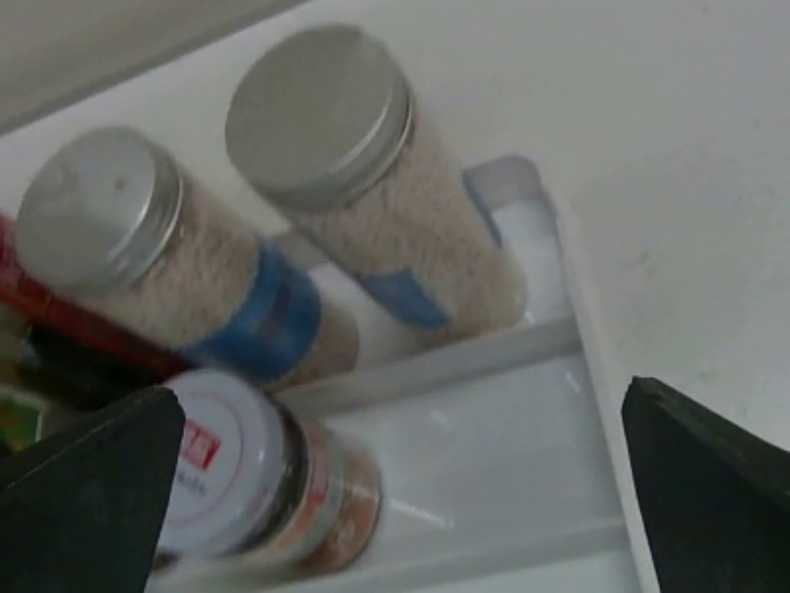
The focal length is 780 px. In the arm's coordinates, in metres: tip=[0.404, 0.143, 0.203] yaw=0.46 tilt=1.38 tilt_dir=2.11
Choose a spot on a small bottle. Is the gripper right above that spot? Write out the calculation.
Small bottle: pixel (117, 228)
Spot straight below the gripper: (594, 551)
Offset right in the image: about -0.105 m
Offset up in the image: about 0.079 m
Image right, in the arm's axes = (cos(yaw), sin(yaw)) = (cos(0.46), sin(0.46)) = (0.896, 0.444)
Image up, in the arm's axes = (-sin(yaw), cos(yaw)) = (-0.444, 0.896)
Move = offset right * image right + offset up * image up = -0.105 * (0.896, 0.444) + 0.079 * (-0.444, 0.896) = (-0.129, 0.024) m
Target = tip + move = (0.404, 0.143) + (-0.129, 0.024) = (0.275, 0.167) m
Length of the move = sqrt((-0.129)^2 + 0.024^2) = 0.131 m
Lined up (within 0.02 m)? 0.131 >= 0.02, so no
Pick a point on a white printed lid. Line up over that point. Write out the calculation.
White printed lid: pixel (232, 465)
Spot straight below the gripper: (594, 551)
Offset right in the image: about -0.096 m
Offset up in the image: about 0.018 m
Image right, in the arm's axes = (cos(yaw), sin(yaw)) = (cos(0.46), sin(0.46)) = (0.896, 0.444)
Image up, in the arm's axes = (-sin(yaw), cos(yaw)) = (-0.444, 0.896)
Move = offset right * image right + offset up * image up = -0.096 * (0.896, 0.444) + 0.018 * (-0.444, 0.896) = (-0.094, -0.026) m
Target = tip + move = (0.404, 0.143) + (-0.094, -0.026) = (0.310, 0.117) m
Length of the move = sqrt((-0.094)^2 + (-0.026)^2) = 0.098 m
Lined up before moving (within 0.02 m)? 0.098 >= 0.02, so no
